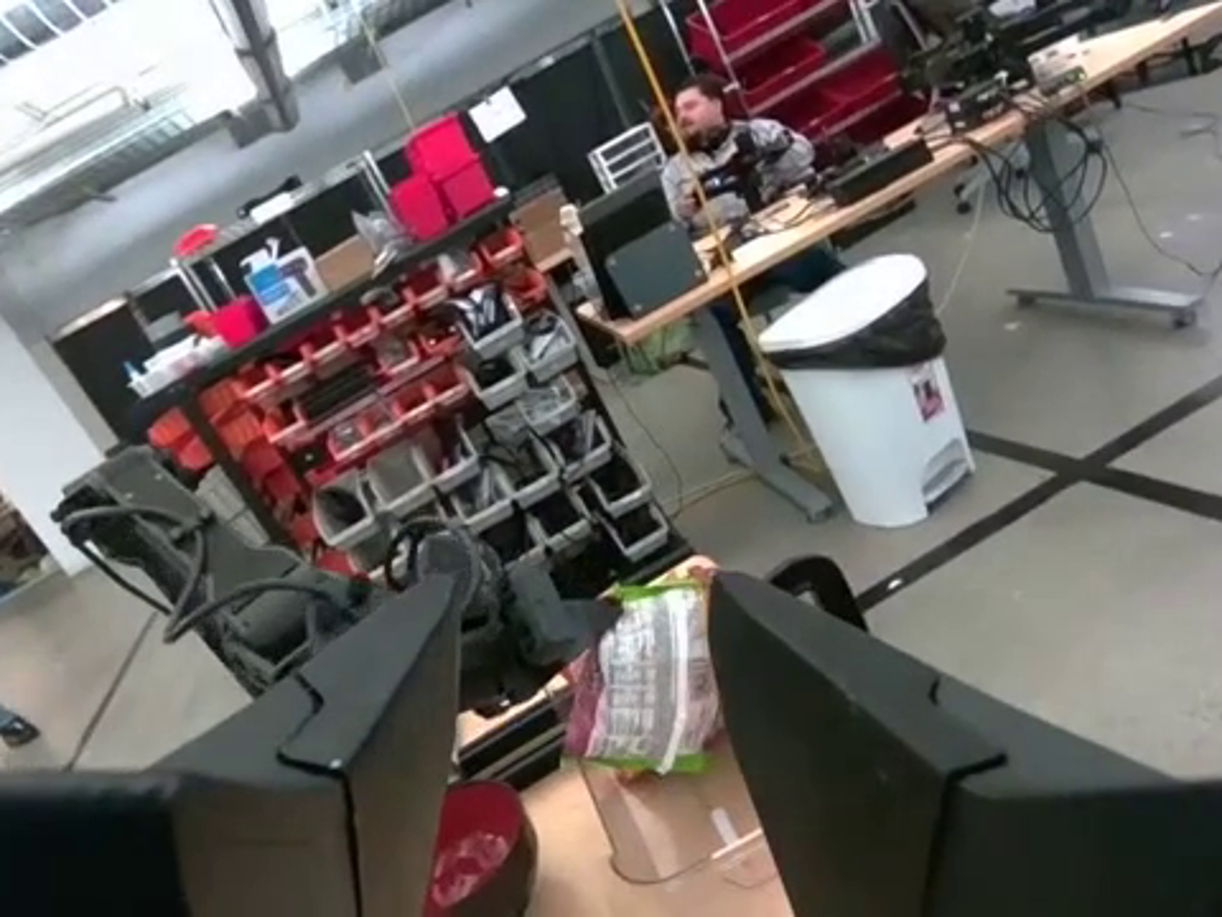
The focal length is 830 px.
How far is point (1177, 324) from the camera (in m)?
2.28
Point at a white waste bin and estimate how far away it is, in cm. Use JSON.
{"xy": [851, 345], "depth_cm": 191.6}
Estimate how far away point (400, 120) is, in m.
4.75
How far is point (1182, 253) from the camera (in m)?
2.55
